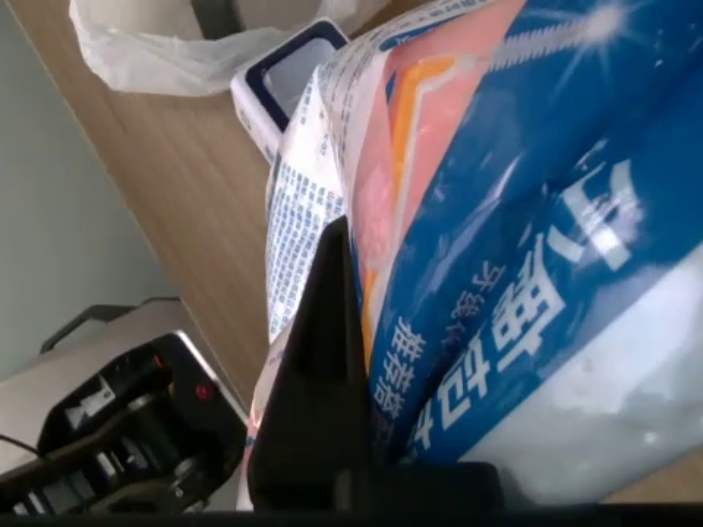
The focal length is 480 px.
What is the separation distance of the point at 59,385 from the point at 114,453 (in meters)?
0.178

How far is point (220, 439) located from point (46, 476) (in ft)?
0.920

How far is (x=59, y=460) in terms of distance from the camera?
722mm

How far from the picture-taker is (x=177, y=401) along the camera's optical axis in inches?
34.67

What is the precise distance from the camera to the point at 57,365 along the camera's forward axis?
2.894 ft

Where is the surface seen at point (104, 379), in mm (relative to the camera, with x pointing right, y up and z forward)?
(-465, -220, 888)

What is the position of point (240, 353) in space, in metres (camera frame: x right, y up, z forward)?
(-0.094, -0.077, 0.405)

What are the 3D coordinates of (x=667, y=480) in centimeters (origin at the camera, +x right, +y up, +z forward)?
(23.9, -16.5, 36.7)

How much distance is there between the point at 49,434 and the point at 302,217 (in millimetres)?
919

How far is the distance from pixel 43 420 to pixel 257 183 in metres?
0.709

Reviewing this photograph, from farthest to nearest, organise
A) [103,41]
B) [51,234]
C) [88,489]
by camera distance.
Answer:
[51,234] → [88,489] → [103,41]

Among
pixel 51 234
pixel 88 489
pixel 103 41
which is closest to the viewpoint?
pixel 103 41

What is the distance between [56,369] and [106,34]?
0.709 m

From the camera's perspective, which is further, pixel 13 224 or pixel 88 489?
pixel 13 224

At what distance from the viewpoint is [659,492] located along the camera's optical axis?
1.185ft

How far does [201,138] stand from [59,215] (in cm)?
100.4

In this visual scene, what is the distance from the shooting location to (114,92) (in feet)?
1.553

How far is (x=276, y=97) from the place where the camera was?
0.388 m

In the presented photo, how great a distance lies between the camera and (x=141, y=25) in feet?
1.318

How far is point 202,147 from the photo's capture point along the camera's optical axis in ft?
1.480

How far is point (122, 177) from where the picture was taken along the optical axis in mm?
449

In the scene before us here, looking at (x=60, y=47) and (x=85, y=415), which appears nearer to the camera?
(x=60, y=47)

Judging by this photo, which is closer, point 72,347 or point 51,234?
point 72,347
